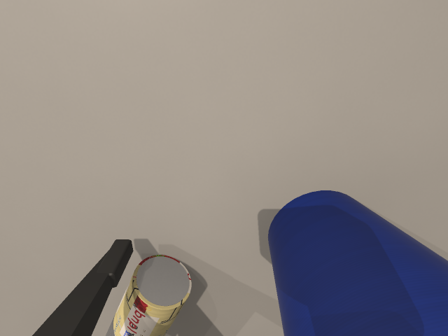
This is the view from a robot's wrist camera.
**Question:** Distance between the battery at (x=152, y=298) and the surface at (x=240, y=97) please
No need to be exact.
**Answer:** A straight line from the battery at (x=152, y=298) to the surface at (x=240, y=97) would be 0.08 m long.

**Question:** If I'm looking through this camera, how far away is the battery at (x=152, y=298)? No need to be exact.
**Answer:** Along the camera's viewing axis, the battery at (x=152, y=298) is 0.08 m out.

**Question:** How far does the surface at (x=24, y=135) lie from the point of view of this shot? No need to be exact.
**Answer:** The distance between the lens and the surface at (x=24, y=135) is 0.08 m.

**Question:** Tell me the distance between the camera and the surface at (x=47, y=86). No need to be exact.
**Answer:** Seen from the camera, the surface at (x=47, y=86) lies at a depth of 0.07 m.

